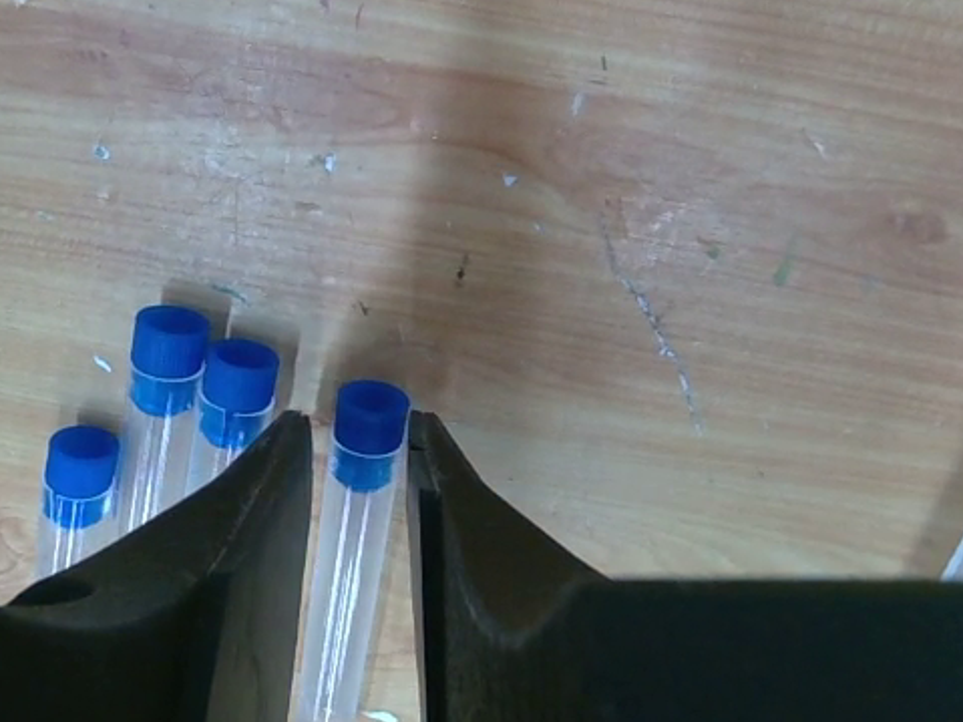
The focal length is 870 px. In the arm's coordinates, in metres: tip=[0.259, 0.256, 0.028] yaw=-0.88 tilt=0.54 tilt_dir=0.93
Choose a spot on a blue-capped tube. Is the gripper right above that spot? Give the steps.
Blue-capped tube: pixel (372, 405)
Where the gripper would land: (358, 431)
Offset right in the image ≈ 0.002 m
Offset up in the image ≈ 0.004 m
Image right, in the arm's axes = (cos(yaw), sin(yaw)) = (cos(-0.88), sin(-0.88)) = (0.637, -0.771)
Image up, in the arm's axes = (-sin(yaw), cos(yaw)) = (0.771, 0.637)
Move = offset right · image right + offset up · image up = 0.002 · (0.637, -0.771) + 0.004 · (0.771, 0.637) = (0.004, 0.001) m
Target = tip + move = (0.259, 0.256) + (0.004, 0.001) = (0.263, 0.257) m
Distance to move = √(0.004² + 0.001²) = 0.004 m
Lined up (within 0.02 m)? 0.004 < 0.02, so yes
